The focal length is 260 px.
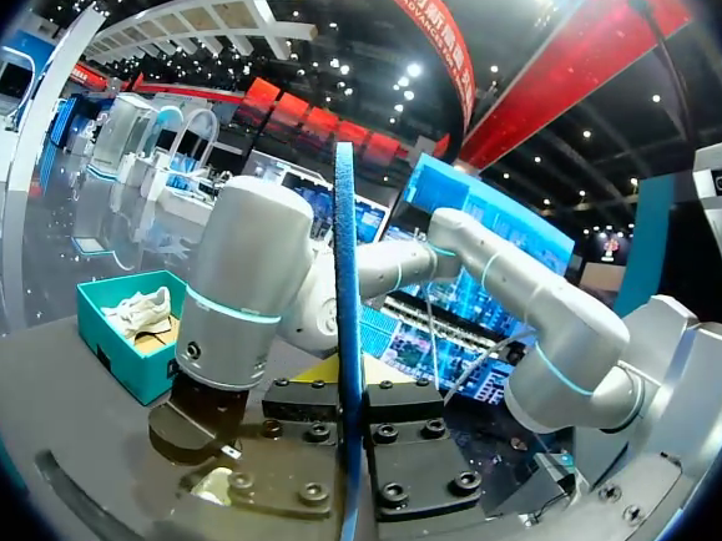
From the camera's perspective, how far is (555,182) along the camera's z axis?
200.55 inches

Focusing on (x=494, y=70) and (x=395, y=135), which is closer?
(x=494, y=70)

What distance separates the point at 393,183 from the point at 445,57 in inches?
137.80

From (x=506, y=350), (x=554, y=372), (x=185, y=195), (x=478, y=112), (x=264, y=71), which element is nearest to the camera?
(x=554, y=372)

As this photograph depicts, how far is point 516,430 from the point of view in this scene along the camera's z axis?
2168 mm

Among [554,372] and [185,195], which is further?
[185,195]

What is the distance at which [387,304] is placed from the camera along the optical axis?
2.397m

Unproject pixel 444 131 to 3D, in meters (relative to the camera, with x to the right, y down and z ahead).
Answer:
(2.030, -3.368, 5.562)

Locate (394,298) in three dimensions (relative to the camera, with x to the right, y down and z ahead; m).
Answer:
(0.305, 0.256, 2.387)

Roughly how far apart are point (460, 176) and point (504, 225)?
1.947 ft

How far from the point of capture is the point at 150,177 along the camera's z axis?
3.940 metres

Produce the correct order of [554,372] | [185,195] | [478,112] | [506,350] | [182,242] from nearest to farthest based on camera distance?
1. [554,372]
2. [506,350]
3. [182,242]
4. [185,195]
5. [478,112]

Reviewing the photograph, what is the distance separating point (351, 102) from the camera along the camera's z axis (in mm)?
5953

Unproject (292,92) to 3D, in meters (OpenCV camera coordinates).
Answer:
(-1.917, -4.860, 5.899)

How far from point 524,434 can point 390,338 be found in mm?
2001

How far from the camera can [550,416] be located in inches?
8.59

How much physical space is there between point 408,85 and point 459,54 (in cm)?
165.4

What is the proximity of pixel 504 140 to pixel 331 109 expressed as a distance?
14.637 feet

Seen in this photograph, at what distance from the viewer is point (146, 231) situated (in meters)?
2.963

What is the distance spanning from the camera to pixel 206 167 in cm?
506.5

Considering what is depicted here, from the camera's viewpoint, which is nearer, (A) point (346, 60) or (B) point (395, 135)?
(A) point (346, 60)

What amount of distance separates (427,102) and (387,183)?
7.408 ft

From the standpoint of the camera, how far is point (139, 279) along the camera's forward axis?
573 millimetres
